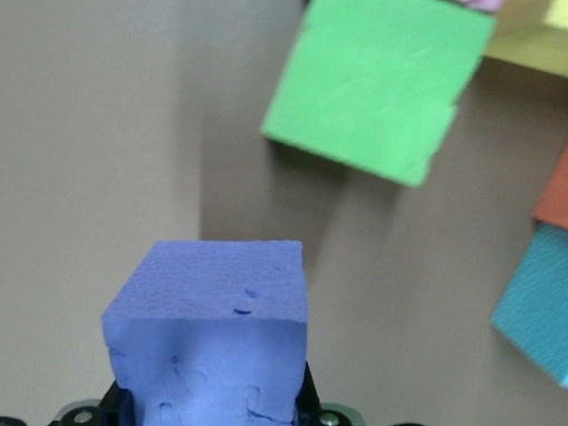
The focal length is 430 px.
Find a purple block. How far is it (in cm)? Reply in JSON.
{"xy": [208, 327], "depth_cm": 11.8}
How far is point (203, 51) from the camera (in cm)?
20.0
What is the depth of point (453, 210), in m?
0.215
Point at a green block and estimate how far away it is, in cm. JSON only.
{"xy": [378, 71], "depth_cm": 14.7}
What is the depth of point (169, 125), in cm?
21.1
